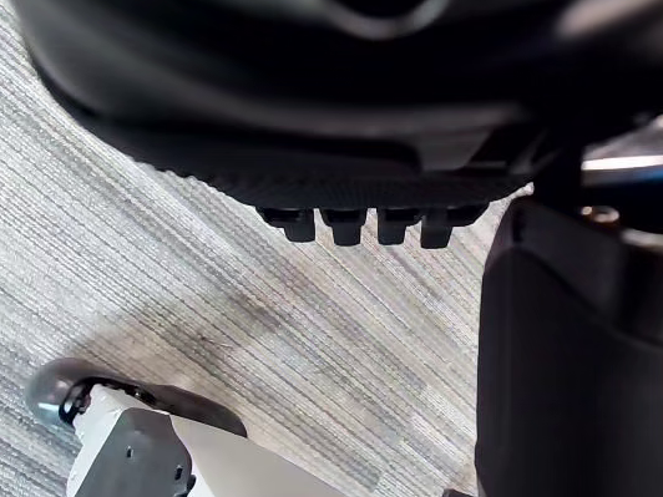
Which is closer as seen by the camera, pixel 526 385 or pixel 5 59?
pixel 526 385

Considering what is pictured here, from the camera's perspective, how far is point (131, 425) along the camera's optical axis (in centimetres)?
21.2

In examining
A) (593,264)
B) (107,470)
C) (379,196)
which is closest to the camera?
(593,264)

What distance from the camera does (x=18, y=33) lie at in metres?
0.420

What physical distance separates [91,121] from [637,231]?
0.079 metres

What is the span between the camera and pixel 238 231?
44.3 cm

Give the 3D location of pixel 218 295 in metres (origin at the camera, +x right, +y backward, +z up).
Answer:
(-0.123, -0.421, -0.053)

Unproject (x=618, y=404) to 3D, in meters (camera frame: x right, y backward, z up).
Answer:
(0.031, -0.036, -0.017)

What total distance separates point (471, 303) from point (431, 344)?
0.098 meters

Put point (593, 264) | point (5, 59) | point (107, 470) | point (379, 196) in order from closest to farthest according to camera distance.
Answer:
point (593, 264), point (379, 196), point (107, 470), point (5, 59)

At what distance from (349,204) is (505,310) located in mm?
32

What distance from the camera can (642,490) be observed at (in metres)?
0.034

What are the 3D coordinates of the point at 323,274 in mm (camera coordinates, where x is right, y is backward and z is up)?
(-10, -464, -33)

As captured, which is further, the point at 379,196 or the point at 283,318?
the point at 283,318

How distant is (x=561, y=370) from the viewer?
0.135ft

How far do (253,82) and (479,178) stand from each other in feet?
0.104

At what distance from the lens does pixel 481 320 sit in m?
0.062

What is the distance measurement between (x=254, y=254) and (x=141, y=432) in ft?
0.863

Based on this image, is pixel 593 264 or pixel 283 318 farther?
pixel 283 318

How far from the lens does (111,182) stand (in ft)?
1.373

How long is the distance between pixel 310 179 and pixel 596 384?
0.148 ft

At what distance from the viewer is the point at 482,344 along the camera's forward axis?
0.200 feet

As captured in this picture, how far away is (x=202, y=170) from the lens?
5.8 cm
